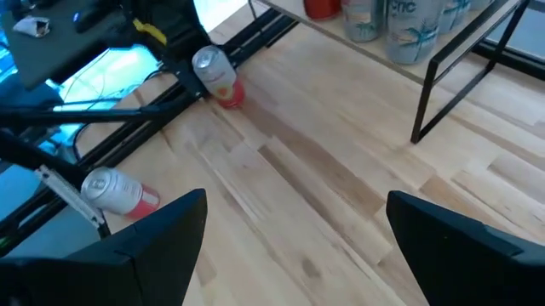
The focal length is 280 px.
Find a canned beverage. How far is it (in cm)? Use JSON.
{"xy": [213, 68], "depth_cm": 49.9}
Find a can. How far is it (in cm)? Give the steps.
Location: (413, 14)
Edges: (387, 31), (436, 32)
Size in the image = sqrt((436 - 387)**2 + (32 - 31)**2) = 49 px
Real size ~ 5.2 cm
Depth = focal length * real size / size in the image = 280 * 5.2 / 49 = 29.7 cm
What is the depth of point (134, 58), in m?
2.266
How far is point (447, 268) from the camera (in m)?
0.076
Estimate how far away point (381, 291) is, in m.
0.365
